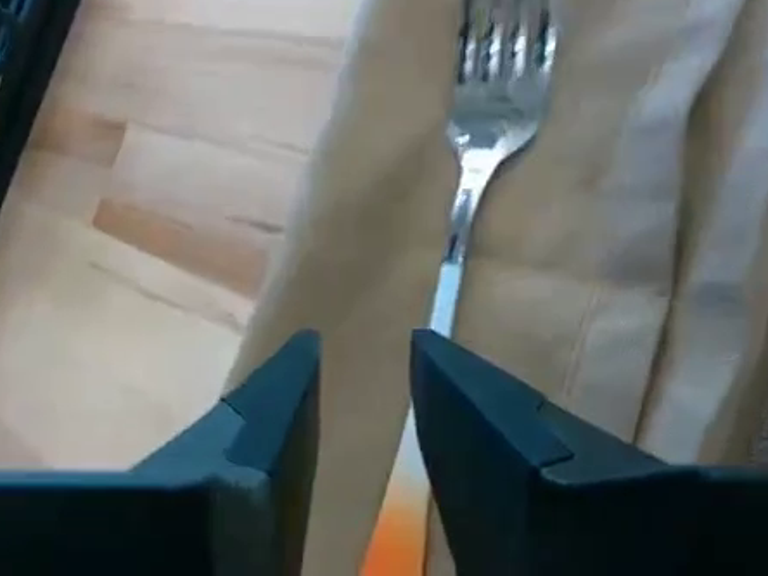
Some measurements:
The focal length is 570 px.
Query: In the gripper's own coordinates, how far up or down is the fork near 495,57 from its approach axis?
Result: 2.2 inches up.
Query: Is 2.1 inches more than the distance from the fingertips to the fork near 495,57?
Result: No.
